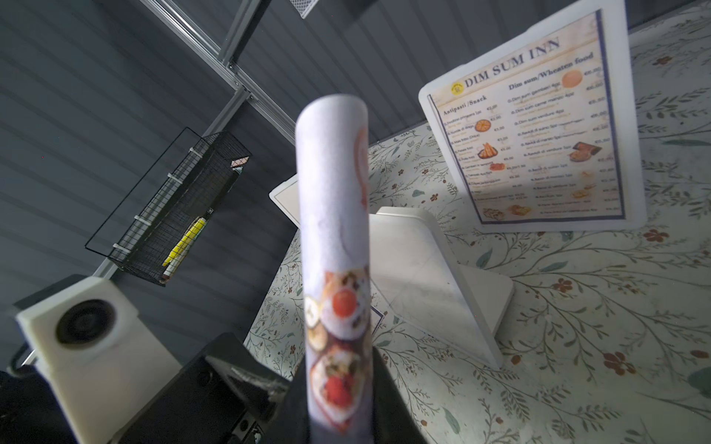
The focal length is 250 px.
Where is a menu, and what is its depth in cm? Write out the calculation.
Position in the image: (524, 119)
Edges: (514, 51), (534, 221)
Apparent size = sqrt((534 - 514)^2 + (221 - 51)^2) = 171 px
Actual size ≈ 19.2 cm
Distance from the camera = focal length * actual size / apparent size = 250 * 19.2 / 171 = 28.1 cm
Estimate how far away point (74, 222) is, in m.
0.55
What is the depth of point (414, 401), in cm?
32.2
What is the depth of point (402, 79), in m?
0.62
